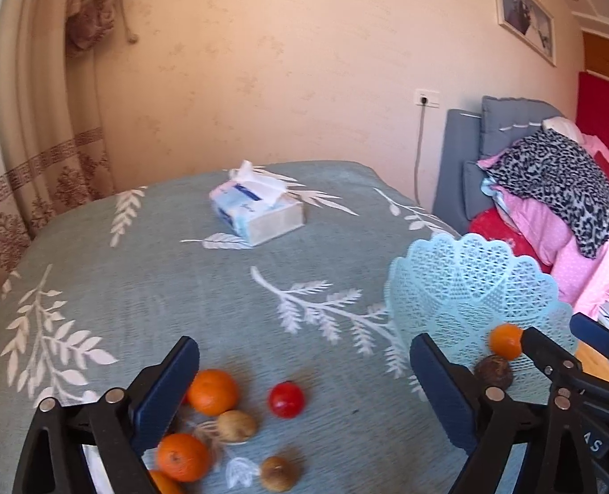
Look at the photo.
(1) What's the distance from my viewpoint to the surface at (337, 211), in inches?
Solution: It's roughly 17 inches from the lens.
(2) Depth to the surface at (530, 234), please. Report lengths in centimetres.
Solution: Depth: 97 centimetres.
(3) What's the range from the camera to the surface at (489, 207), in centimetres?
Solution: The surface at (489, 207) sits about 124 centimetres away.
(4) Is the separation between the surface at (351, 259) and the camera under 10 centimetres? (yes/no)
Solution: No.
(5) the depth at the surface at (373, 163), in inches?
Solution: I'd say 52 inches.
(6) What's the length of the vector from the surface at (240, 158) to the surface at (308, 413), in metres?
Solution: Just about 1.07 metres.
